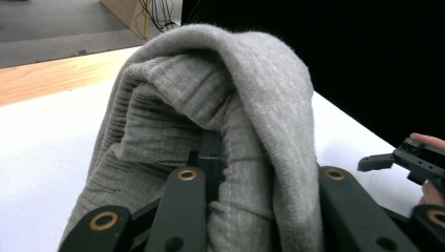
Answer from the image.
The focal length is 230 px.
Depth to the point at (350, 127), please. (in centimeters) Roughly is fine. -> 42 cm
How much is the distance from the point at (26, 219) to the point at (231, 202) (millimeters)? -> 207 mm
